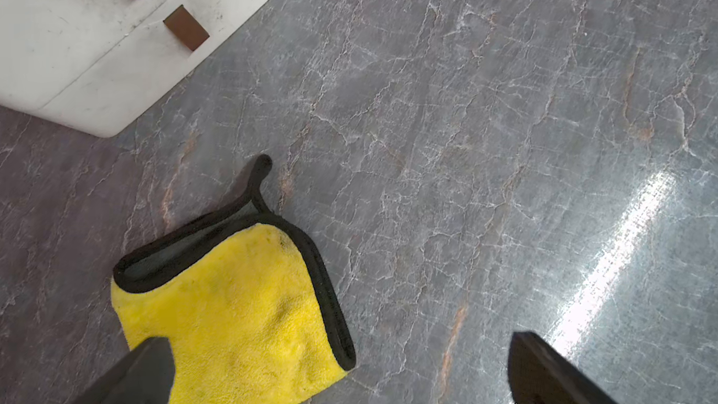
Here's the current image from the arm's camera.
Along the gripper's pointing direction, the yellow dishcloth at 243,318 lies ahead of the fingertips by 12.5 cm.
To center on the yellow dishcloth at 243,318, the arm must translate left.
